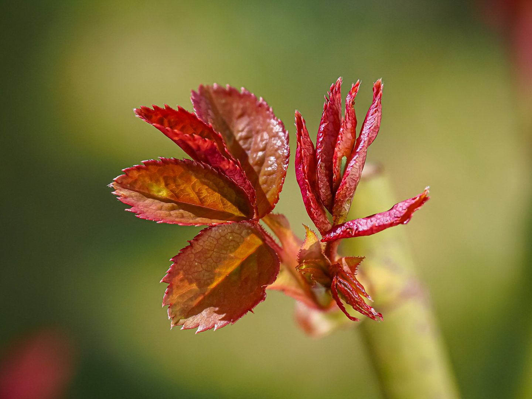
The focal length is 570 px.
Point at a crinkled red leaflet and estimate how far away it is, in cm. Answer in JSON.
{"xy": [358, 157], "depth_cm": 7.2}
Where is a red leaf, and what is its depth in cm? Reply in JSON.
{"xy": [182, 193], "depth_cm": 7.4}
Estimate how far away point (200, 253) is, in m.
0.074
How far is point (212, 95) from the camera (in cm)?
8.3
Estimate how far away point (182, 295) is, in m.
0.073
